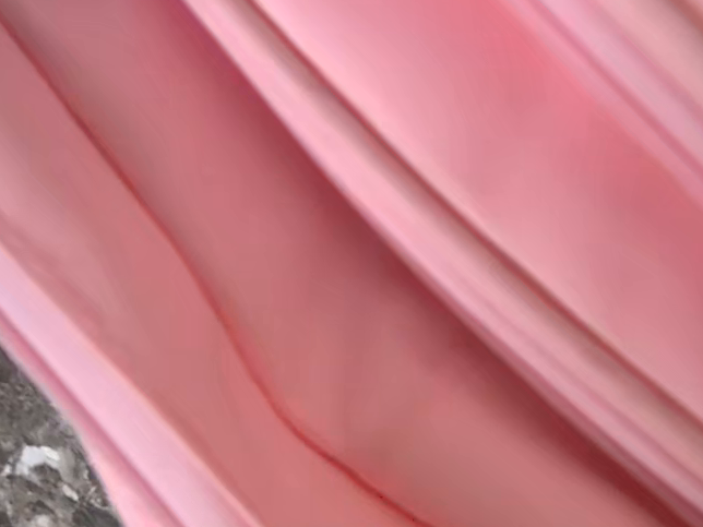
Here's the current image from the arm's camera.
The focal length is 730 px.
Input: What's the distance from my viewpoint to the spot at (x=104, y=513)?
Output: 0.235 meters
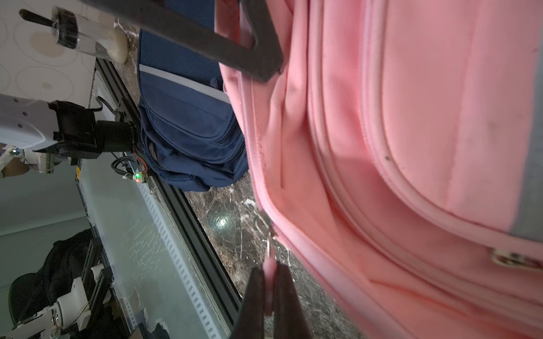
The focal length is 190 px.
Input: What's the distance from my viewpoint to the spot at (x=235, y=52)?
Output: 0.081 meters
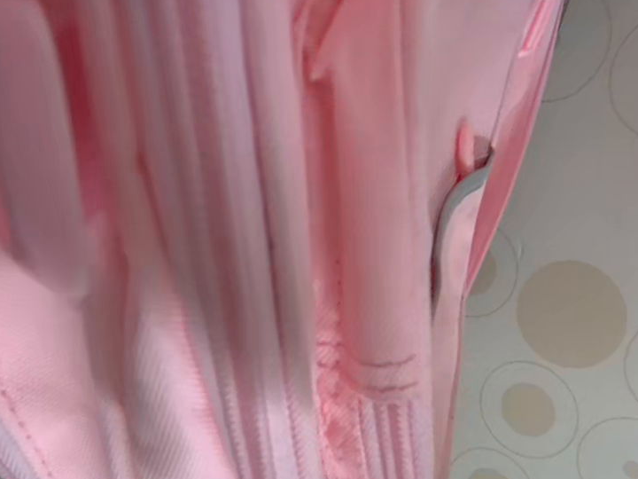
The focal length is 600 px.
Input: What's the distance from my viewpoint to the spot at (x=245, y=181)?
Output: 0.086 meters
